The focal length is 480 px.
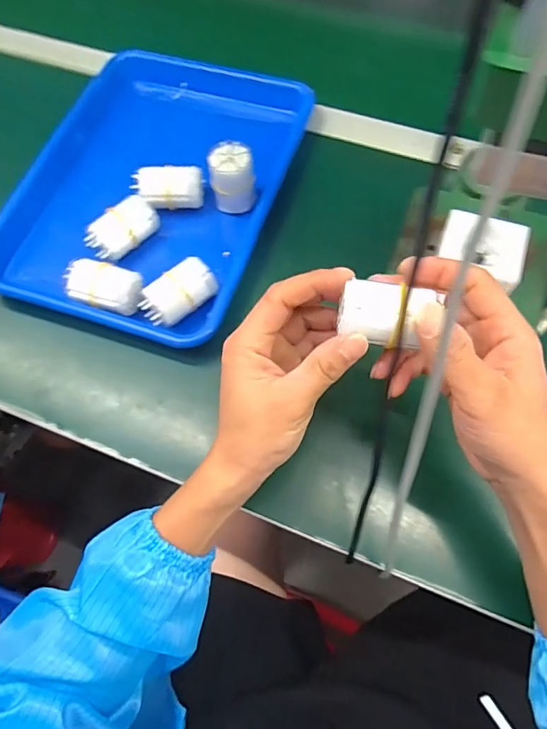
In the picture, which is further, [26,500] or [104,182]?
[26,500]

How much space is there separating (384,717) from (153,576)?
308 millimetres

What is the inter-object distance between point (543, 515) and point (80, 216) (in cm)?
50.0

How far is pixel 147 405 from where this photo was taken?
0.424 m

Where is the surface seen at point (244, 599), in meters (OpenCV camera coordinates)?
(-0.032, 0.259, 0.530)

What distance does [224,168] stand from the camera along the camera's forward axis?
1.445 ft

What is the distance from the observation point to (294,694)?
478 mm

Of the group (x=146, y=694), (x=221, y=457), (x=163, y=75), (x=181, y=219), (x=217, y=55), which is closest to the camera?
(x=221, y=457)

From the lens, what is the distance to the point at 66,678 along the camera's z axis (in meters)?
0.309

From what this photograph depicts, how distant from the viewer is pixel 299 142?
49.4 cm

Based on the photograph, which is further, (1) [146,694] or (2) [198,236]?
(2) [198,236]

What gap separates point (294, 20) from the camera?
0.872m

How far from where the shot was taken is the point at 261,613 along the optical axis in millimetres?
528

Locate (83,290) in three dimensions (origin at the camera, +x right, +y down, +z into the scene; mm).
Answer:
(-167, -66, 425)

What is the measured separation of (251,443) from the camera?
0.973 feet

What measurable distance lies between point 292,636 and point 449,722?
16.5 cm

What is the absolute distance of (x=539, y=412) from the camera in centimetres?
26.5

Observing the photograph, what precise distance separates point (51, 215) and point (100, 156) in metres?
0.087

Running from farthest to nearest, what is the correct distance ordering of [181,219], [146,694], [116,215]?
1. [181,219]
2. [116,215]
3. [146,694]

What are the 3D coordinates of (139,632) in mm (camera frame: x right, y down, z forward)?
(-85, 170, 306)

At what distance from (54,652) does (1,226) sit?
14.57 inches

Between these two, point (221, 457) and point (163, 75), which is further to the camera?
point (163, 75)

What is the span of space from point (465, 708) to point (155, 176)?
1.888 ft
